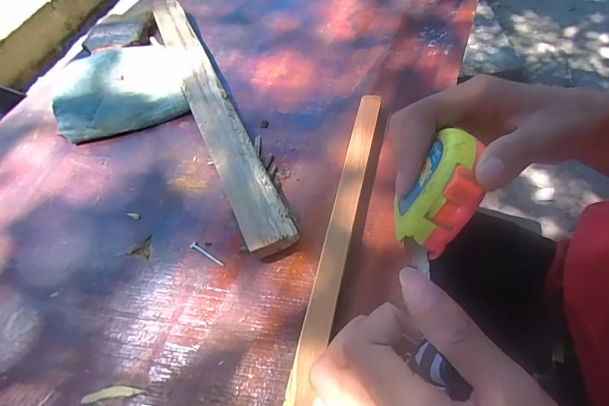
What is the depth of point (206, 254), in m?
0.269
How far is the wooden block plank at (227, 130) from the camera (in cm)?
34.3
